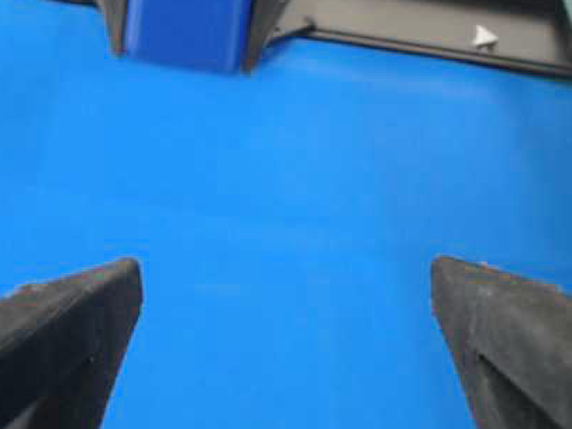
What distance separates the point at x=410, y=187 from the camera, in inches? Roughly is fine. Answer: 25 inches
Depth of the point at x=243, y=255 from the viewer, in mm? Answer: 561 millimetres
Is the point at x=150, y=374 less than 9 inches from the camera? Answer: no
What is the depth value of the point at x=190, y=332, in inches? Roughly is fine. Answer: 20 inches
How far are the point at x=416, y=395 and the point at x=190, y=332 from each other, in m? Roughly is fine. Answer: 0.13 metres
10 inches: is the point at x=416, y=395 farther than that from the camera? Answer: yes
